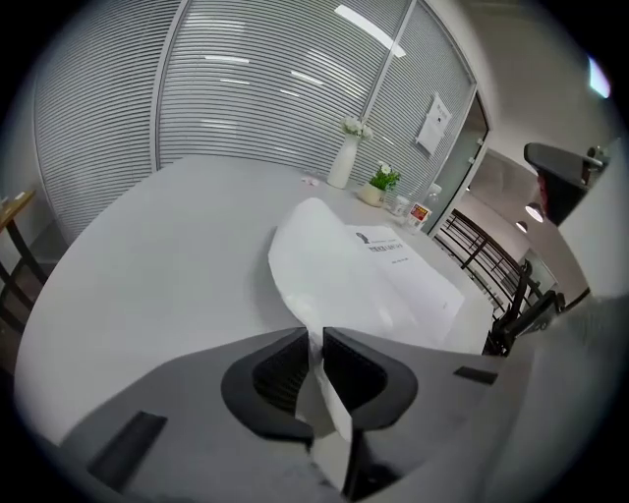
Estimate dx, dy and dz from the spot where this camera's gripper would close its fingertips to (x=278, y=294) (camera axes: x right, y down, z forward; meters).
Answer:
(-0.048, -0.007, 0.047)

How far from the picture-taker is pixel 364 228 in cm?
33.8

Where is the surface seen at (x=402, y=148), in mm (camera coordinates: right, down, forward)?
(697, -829, 943)

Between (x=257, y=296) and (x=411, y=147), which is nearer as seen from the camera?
(x=257, y=296)

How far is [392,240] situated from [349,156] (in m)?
0.460

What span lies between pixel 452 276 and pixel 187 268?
575 mm

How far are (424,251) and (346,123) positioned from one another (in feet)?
1.850

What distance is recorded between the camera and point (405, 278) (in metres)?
0.234

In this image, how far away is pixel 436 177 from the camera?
4.096ft

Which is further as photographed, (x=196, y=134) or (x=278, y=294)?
(x=196, y=134)

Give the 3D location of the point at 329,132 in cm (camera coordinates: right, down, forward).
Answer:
(8.6, -71.7, 73.9)

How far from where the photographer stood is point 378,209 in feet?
1.948

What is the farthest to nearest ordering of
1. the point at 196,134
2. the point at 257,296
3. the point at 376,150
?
the point at 376,150 > the point at 196,134 > the point at 257,296

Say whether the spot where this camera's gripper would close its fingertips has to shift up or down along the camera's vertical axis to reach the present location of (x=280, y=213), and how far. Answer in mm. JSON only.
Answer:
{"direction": "up", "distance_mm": 134}

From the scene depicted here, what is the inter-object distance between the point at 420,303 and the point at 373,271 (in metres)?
0.095

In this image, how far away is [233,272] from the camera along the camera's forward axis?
0.527ft

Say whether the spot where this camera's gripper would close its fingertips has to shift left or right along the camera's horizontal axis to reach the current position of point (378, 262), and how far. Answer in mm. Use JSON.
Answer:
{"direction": "right", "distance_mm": 102}

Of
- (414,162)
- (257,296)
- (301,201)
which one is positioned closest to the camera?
(257,296)

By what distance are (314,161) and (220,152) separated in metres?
0.546

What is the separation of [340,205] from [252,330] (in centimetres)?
42.3

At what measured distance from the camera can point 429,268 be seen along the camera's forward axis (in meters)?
0.282

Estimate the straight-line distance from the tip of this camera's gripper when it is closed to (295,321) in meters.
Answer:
0.047

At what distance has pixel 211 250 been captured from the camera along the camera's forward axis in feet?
0.568

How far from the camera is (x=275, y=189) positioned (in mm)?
405

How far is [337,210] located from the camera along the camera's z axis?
1.336 feet

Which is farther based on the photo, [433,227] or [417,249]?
[433,227]

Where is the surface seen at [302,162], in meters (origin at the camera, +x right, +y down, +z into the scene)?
(-0.079, -0.548, 0.822)
